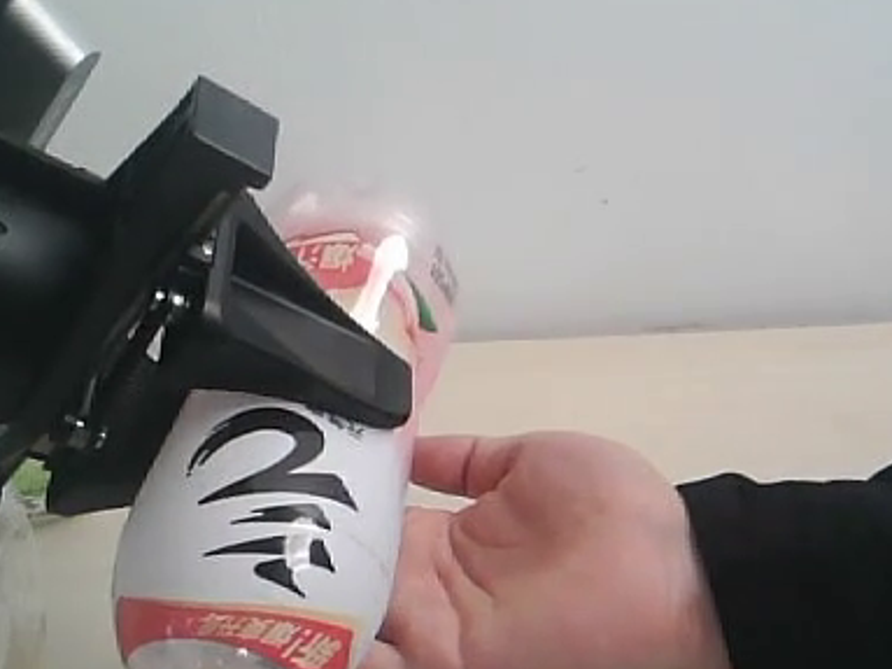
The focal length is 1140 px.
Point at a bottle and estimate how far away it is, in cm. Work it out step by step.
Pixel: (257, 560)
Edges: (155, 466), (391, 582)
Span in pixels = √((391 − 155)² + (582 − 466)²) = 263 px
True span ≈ 5.7 cm
Depth = focal length × true span ÷ span in pixels = 1140 × 5.7 ÷ 263 = 24.7 cm
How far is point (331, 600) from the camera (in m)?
0.24
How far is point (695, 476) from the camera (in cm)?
55.0
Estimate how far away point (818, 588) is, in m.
0.31
